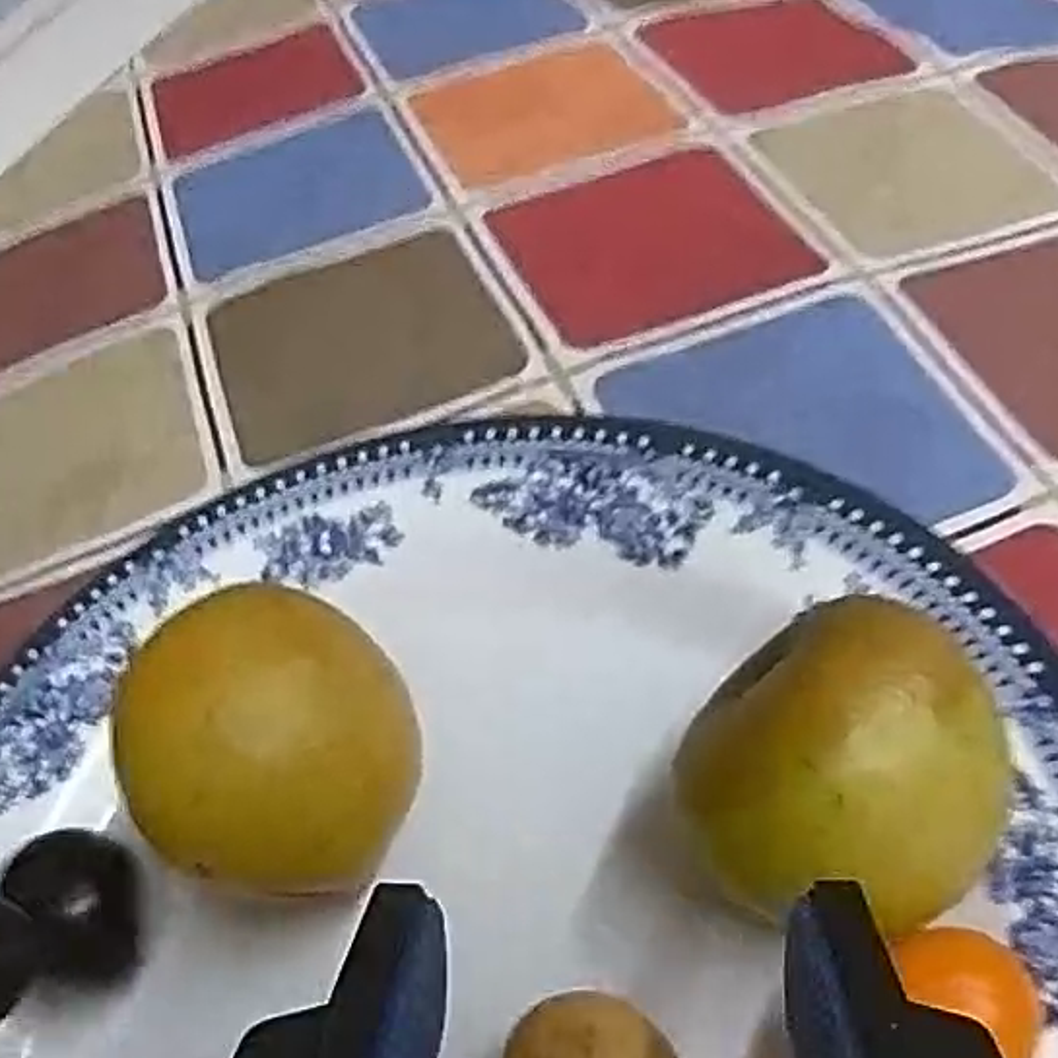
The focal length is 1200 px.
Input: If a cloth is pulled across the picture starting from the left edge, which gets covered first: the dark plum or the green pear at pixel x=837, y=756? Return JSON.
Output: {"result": "the dark plum"}
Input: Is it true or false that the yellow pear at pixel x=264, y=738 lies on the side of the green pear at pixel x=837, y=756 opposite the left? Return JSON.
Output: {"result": "false"}
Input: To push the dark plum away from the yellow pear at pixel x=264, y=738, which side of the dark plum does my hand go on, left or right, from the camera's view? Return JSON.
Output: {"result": "right"}
